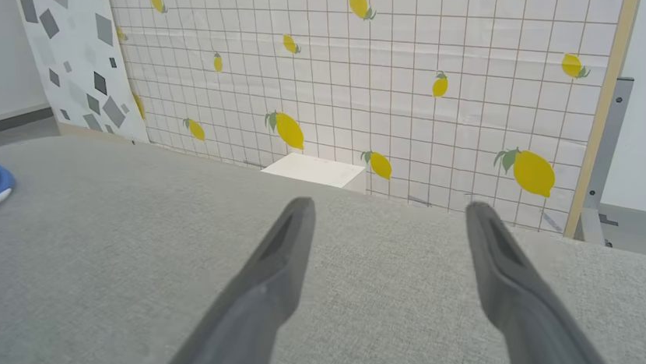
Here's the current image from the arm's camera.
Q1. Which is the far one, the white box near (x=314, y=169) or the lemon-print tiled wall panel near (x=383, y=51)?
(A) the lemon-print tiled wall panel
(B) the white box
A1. (B) the white box

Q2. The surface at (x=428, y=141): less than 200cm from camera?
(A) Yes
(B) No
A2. (A) Yes

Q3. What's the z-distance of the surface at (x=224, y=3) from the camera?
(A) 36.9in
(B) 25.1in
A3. (A) 36.9in

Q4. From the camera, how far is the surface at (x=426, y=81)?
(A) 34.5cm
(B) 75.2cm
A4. (B) 75.2cm

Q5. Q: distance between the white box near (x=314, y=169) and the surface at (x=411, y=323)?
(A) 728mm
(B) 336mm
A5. (A) 728mm

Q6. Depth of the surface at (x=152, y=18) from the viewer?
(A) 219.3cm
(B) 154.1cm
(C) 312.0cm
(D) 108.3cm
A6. (D) 108.3cm

